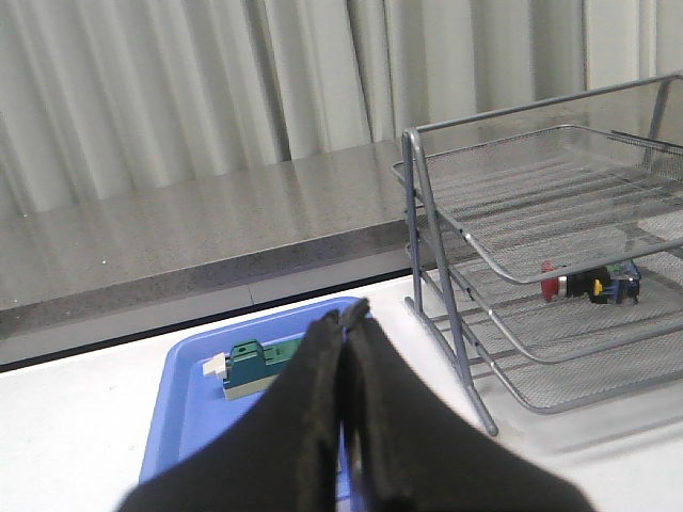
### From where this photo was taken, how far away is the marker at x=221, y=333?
No marker in view, so I can't say.

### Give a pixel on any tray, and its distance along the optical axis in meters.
x=204, y=396, 0.606 metres

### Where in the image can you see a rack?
x=555, y=181

